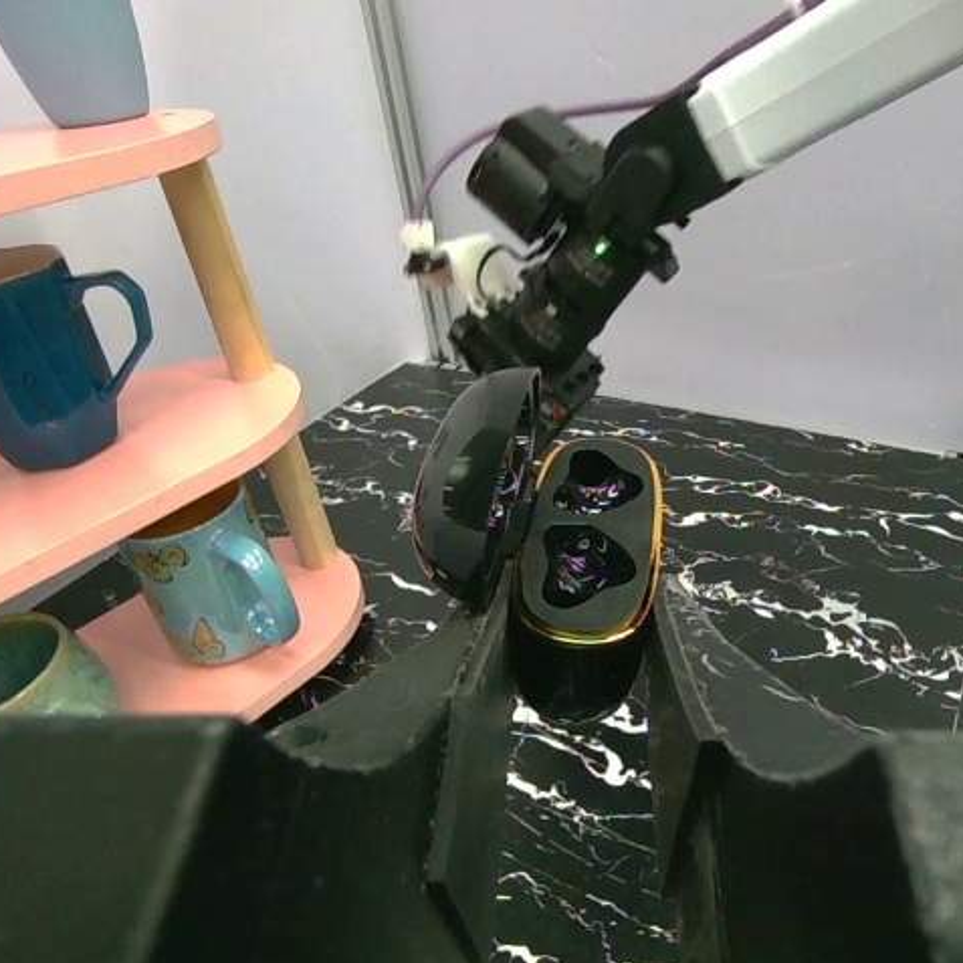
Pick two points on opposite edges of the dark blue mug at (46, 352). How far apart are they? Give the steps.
Real size ≈ 12.5 cm
Endpoints: (46, 245), (46, 469)
Size in pixels = 469 − 245 = 224 px
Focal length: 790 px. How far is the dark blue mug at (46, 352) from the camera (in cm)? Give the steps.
Distance = focal length × real size / size in pixels = 790 × 12.5 / 224 = 44.1 cm
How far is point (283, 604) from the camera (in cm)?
50.1
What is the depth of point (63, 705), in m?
0.429
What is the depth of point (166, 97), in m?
0.668
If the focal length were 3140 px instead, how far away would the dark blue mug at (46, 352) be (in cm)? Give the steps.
Distance = focal length × real size / size in pixels = 3140 × 12.5 / 224 = 175.2 cm
